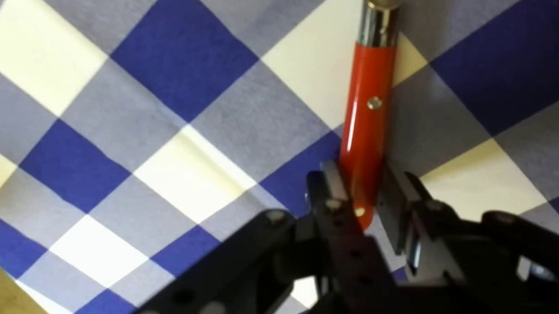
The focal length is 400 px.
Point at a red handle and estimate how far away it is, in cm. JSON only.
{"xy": [373, 62], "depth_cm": 13.8}
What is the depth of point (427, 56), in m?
0.146
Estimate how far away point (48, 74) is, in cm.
16.8
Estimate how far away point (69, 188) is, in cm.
20.3
